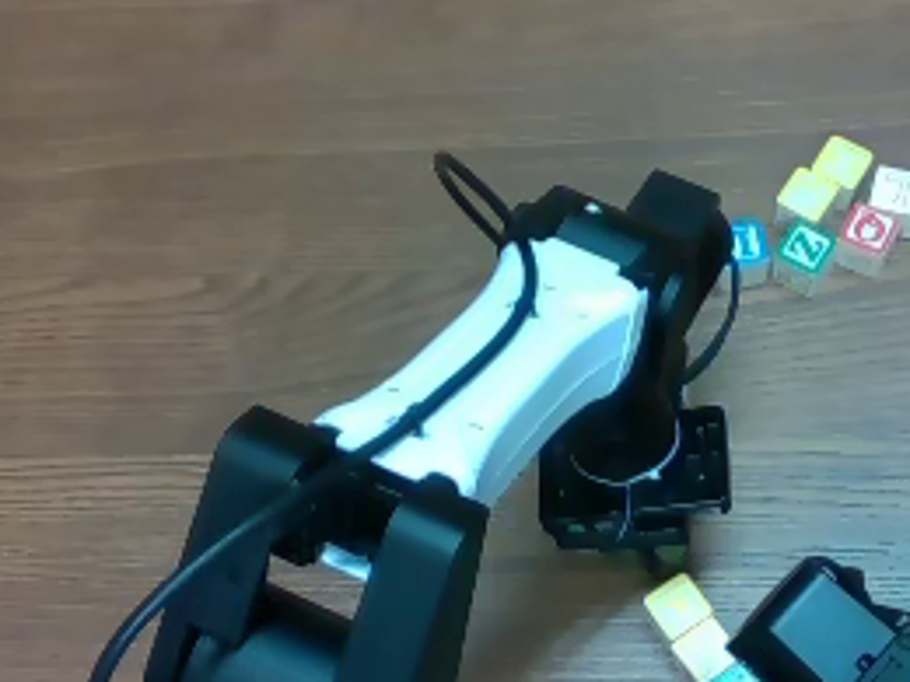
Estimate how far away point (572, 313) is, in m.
0.632
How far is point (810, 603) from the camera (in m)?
0.678
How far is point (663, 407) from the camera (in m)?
0.786
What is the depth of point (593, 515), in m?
0.827
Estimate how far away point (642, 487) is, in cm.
81.3
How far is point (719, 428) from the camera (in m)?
0.845
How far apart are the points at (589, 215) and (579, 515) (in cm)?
19.2
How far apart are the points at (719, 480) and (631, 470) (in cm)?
5.2
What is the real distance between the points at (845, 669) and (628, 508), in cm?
18.8
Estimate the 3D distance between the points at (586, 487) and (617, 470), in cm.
3.9
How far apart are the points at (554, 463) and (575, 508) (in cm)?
3.4
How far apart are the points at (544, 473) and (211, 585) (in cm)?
33.4
